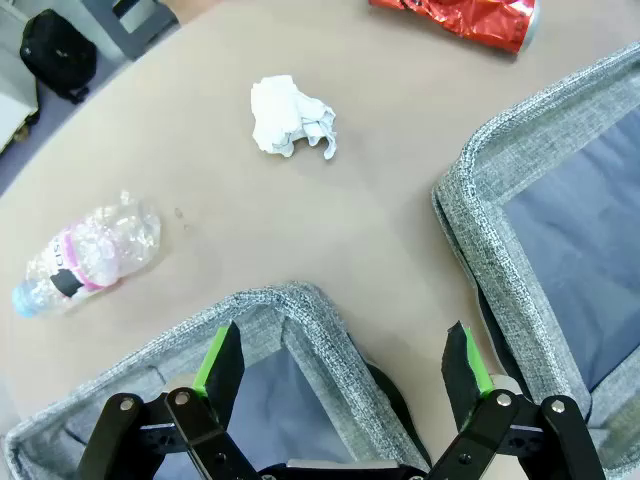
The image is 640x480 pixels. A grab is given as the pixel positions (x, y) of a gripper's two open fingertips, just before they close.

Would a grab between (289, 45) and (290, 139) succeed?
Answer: No

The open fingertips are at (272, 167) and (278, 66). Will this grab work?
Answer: Yes

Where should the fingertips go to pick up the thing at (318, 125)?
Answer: [[284, 64], [291, 168]]

